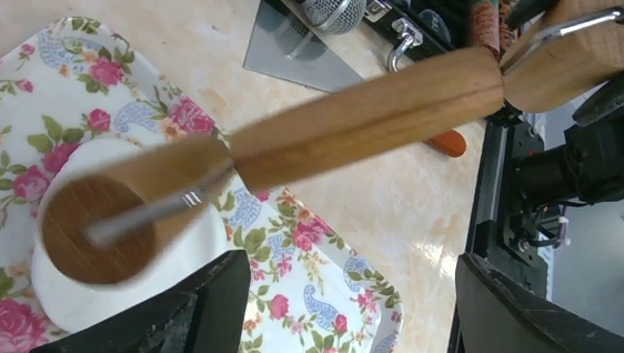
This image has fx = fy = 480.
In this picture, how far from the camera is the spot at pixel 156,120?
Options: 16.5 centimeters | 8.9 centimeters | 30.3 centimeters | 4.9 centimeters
30.3 centimeters
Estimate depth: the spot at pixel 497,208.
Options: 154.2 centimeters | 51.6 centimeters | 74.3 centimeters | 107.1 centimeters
51.6 centimeters
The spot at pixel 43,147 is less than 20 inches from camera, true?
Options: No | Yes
Yes
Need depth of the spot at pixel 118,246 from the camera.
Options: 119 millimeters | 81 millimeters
119 millimeters
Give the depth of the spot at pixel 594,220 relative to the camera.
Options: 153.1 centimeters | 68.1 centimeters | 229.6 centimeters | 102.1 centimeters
68.1 centimeters
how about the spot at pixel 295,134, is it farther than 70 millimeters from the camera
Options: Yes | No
Yes
